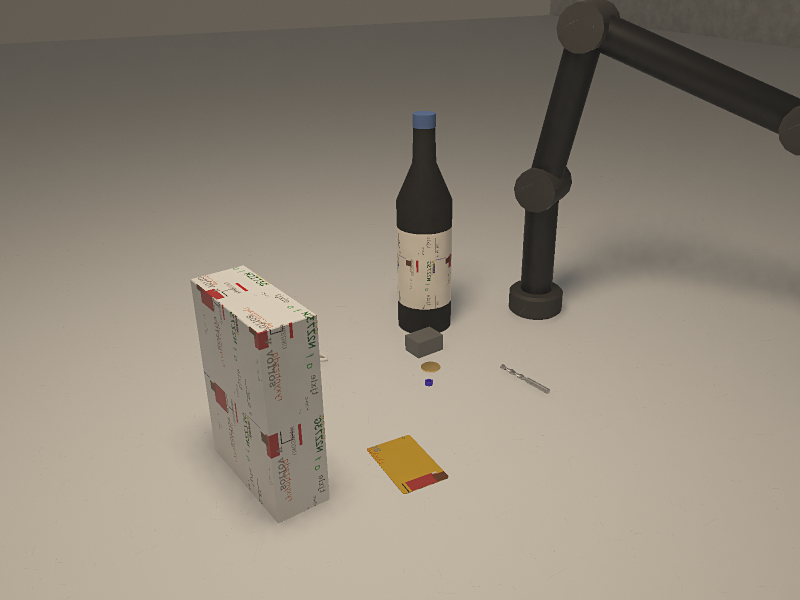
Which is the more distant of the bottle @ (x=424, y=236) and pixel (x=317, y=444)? The bottle @ (x=424, y=236).
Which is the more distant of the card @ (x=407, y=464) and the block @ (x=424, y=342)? The block.
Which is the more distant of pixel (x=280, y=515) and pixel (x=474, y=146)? Pixel (x=474, y=146).
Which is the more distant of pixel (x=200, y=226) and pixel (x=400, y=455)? Pixel (x=200, y=226).
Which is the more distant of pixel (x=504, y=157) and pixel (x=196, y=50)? Pixel (x=196, y=50).
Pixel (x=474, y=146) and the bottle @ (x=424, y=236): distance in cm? ~110.6cm.
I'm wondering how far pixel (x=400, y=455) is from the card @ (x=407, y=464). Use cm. ~1.7cm.
